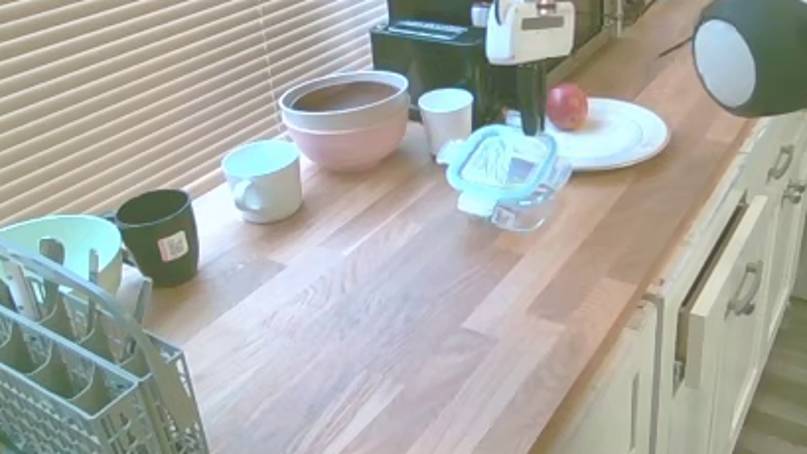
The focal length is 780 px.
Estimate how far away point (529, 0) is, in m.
0.963
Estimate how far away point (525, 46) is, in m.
0.957
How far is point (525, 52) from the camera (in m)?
0.958
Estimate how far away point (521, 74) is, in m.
1.009
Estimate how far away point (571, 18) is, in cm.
106.5
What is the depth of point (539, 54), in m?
0.992
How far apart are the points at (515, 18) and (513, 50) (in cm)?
3.8
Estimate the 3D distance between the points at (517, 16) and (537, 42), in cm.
6.3
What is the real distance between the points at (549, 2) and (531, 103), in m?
0.132
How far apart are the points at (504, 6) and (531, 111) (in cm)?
15.8
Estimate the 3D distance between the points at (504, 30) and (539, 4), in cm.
8.1
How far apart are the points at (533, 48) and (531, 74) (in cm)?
3.9
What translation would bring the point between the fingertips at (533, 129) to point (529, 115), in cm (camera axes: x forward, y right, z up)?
-1.2, -0.6, 1.8
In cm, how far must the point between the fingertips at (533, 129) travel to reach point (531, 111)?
2.8
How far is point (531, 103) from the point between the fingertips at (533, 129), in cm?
3.9
